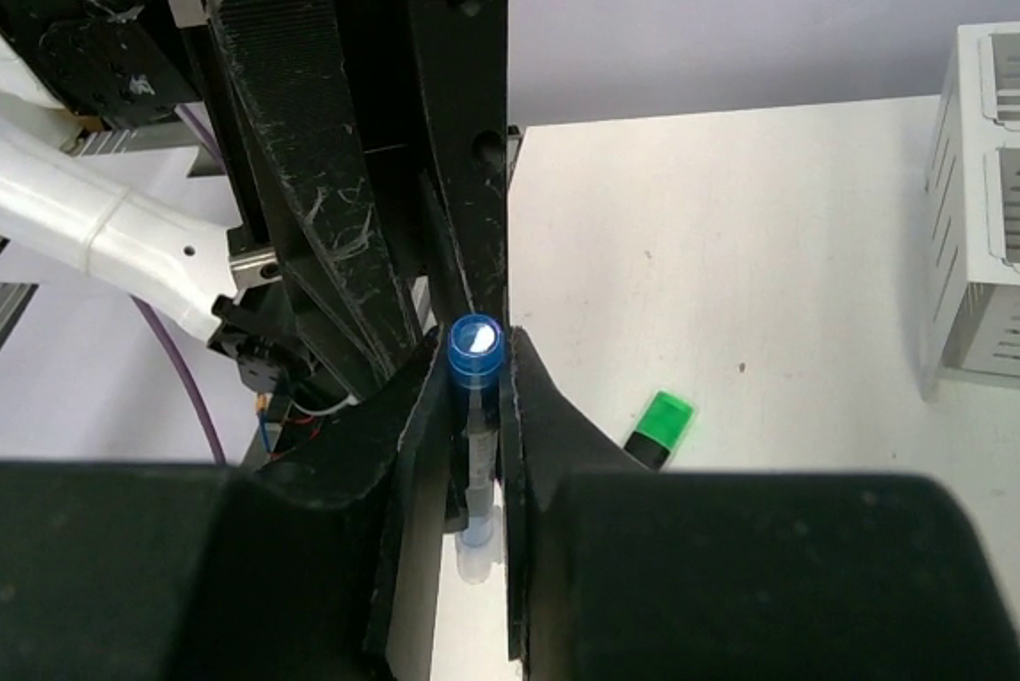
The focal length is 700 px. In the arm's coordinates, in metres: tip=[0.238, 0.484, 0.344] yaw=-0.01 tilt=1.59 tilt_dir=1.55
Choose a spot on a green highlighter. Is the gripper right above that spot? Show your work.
Green highlighter: at (661, 427)
Going straight down, the gripper lands at: (653, 654)
Error right in the image: about 0.023 m
Error up in the image: about 0.125 m
Image right, in the arm's axes = (cos(yaw), sin(yaw)) = (cos(-0.01), sin(-0.01)) = (1.000, -0.010)
Image up, in the arm's axes = (-sin(yaw), cos(yaw)) = (0.010, 1.000)
Move = error right * image right + error up * image up = 0.023 * (1.000, -0.010) + 0.125 * (0.010, 1.000) = (0.024, 0.125) m
Target = tip + move = (0.238, 0.484) + (0.024, 0.125) = (0.262, 0.609) m
Length of the move = sqrt(0.024^2 + 0.125^2) = 0.127 m
Lined up (within 0.02 m)? 0.127 >= 0.02, so no
